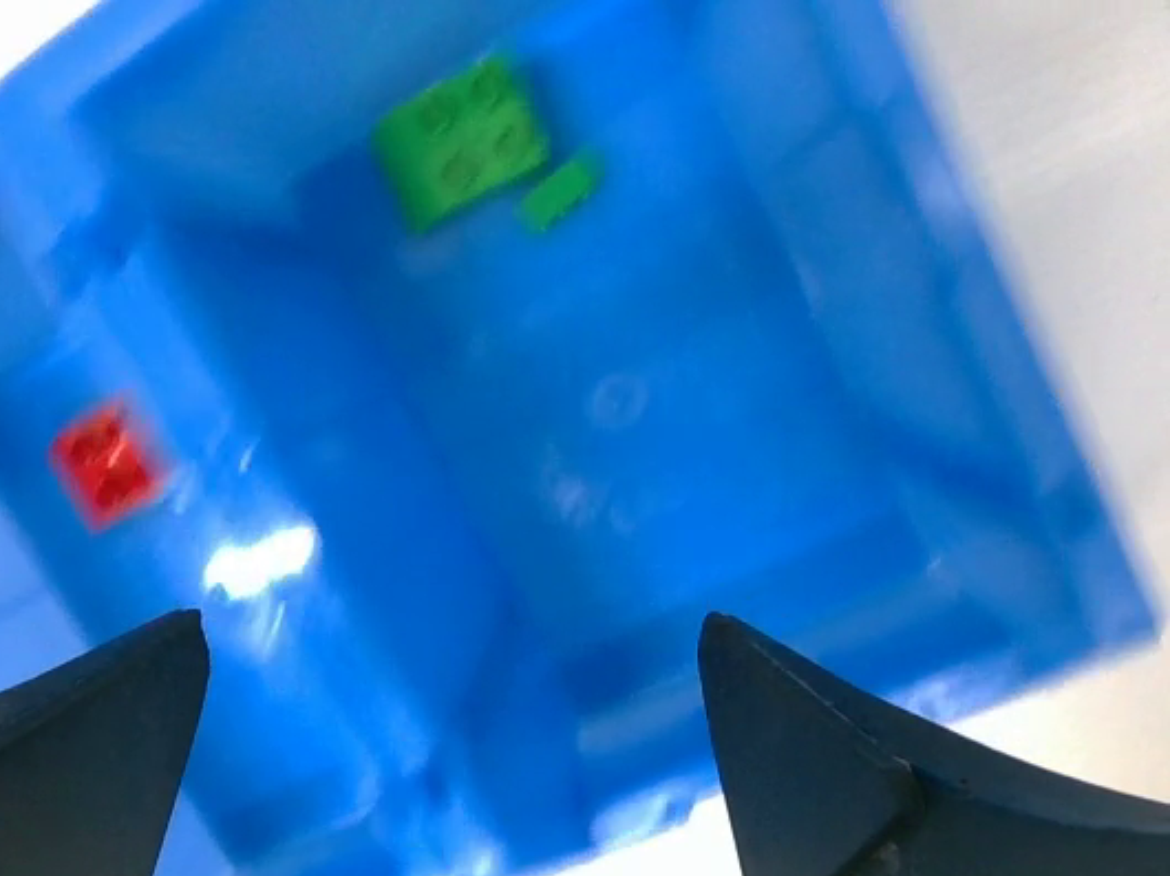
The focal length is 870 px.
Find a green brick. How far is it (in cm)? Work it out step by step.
Location: (466, 137)
Opposite edges: (391, 179), (530, 103)
Apparent size = sqrt((530 - 391)**2 + (179 - 103)**2) = 158 px
Actual size ~ 4.6 cm
Depth = focal length * actual size / apparent size = 870 * 4.6 / 158 = 25.3 cm
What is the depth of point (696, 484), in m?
0.278
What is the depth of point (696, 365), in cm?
26.9
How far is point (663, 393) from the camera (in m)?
0.273
